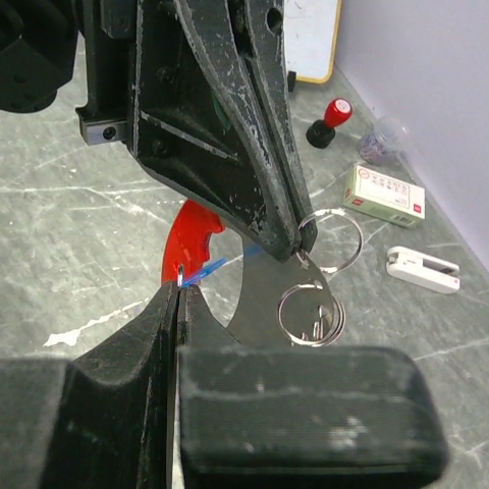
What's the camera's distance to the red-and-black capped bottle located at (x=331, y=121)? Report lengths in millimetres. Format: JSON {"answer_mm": 580}
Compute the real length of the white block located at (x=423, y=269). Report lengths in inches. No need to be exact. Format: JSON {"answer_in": 4}
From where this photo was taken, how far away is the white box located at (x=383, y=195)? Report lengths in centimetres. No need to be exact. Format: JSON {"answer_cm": 57}
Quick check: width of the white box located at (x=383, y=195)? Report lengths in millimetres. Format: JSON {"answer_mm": 62}
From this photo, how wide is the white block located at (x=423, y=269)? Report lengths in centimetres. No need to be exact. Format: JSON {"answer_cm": 5}
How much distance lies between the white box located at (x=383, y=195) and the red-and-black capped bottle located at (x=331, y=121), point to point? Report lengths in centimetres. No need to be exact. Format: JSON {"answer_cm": 13}
